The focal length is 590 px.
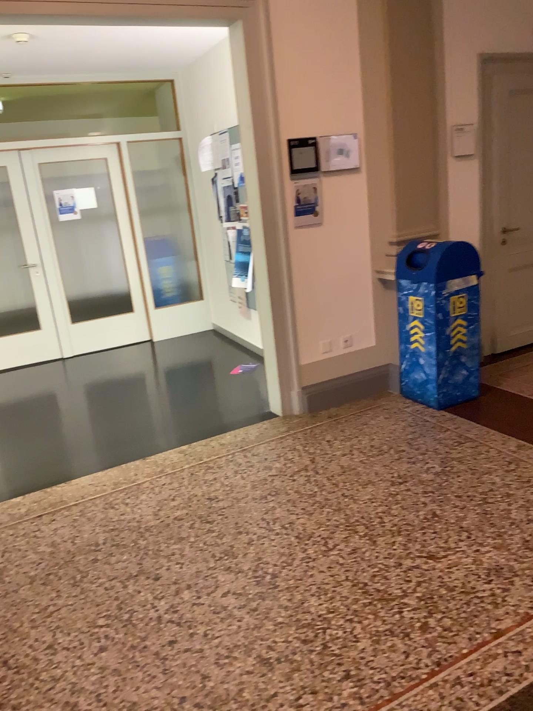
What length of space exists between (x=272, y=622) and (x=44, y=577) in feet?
3.48

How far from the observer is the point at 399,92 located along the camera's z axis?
3.93 m

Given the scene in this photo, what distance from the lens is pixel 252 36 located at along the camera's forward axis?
347 cm

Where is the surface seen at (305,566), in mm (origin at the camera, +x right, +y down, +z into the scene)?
(167, 912, 2463)

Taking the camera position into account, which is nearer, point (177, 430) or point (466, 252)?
point (466, 252)

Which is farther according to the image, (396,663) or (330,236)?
(330,236)

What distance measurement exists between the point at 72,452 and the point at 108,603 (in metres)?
1.64

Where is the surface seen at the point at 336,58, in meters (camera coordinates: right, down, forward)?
(0.45, -1.83, 3.73)

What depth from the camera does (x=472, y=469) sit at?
3.09 meters

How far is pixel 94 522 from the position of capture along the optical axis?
297 centimetres

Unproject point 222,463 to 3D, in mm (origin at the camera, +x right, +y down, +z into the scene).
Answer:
(-253, 679, 3455)

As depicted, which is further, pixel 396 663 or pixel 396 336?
pixel 396 336

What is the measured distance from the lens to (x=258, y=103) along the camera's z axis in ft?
11.7

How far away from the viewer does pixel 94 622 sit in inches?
89.1

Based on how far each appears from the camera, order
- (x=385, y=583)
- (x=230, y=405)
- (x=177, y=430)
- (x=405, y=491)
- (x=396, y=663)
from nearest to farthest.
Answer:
(x=396, y=663) → (x=385, y=583) → (x=405, y=491) → (x=177, y=430) → (x=230, y=405)

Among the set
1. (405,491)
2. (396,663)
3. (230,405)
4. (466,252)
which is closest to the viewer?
(396,663)

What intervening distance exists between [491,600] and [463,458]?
1140 mm

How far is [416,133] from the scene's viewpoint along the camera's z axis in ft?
13.4

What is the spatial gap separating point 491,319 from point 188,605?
3.45 metres

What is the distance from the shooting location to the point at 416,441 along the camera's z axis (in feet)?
11.5

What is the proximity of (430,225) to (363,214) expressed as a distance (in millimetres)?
612

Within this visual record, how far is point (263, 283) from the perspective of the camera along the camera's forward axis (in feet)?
12.5

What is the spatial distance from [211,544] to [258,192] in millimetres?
2103
